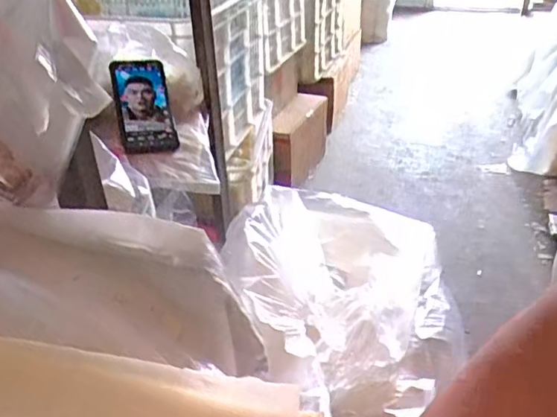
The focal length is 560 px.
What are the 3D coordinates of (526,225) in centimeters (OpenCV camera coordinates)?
(68.8, 4.7, 156.6)

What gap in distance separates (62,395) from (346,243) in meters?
0.658

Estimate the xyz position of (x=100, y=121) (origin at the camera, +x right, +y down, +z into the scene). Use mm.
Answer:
(-237, -116, 751)

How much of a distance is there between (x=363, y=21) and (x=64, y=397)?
7.837 ft

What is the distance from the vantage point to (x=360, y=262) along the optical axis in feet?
3.252

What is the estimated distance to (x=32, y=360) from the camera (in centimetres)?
43.5

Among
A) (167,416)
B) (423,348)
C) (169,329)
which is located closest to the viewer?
(167,416)

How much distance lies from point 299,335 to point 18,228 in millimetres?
375

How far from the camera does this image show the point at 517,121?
6.301 feet

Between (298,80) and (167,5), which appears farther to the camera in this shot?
(298,80)

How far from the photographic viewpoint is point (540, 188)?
5.385ft

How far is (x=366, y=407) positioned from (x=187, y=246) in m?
0.362

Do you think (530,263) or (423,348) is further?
(530,263)

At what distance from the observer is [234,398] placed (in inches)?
16.30

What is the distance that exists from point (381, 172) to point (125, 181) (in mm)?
1327

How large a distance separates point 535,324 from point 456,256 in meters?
1.200

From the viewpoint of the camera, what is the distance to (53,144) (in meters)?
0.518

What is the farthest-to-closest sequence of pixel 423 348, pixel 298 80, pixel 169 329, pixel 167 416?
pixel 298 80 → pixel 423 348 → pixel 169 329 → pixel 167 416

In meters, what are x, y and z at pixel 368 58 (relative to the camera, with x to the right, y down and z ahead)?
(0.425, -0.705, 2.648)

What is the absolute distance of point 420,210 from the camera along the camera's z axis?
5.342 feet

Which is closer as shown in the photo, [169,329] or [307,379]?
[169,329]

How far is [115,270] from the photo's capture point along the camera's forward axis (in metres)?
0.525

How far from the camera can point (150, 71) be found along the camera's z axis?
80.4 centimetres
